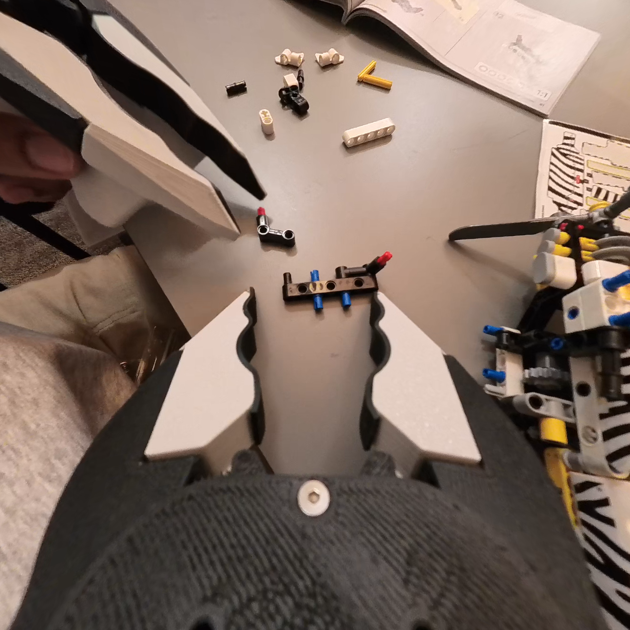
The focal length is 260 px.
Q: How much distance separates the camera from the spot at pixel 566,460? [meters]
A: It's 0.099 m away.
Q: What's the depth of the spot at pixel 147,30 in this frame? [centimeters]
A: I'd say 23.3 cm.
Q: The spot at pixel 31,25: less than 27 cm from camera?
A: yes
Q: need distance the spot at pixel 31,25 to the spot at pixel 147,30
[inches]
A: I'd say 7.2 in.
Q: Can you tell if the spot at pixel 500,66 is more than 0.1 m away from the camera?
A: yes
